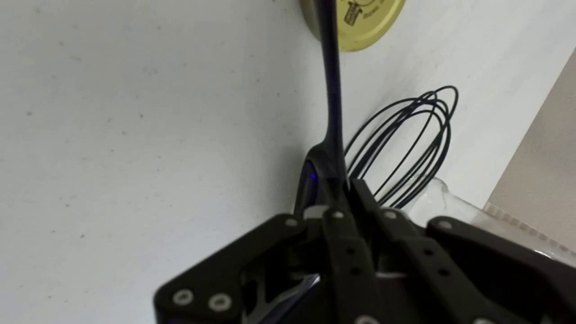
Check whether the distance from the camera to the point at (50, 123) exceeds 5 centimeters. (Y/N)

Y

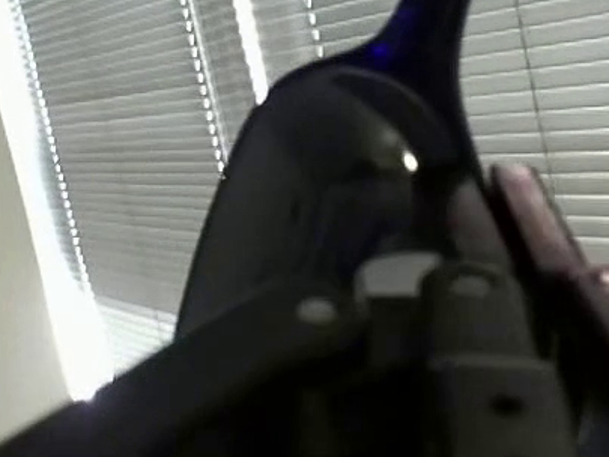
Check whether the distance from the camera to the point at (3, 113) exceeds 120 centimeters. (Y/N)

Y

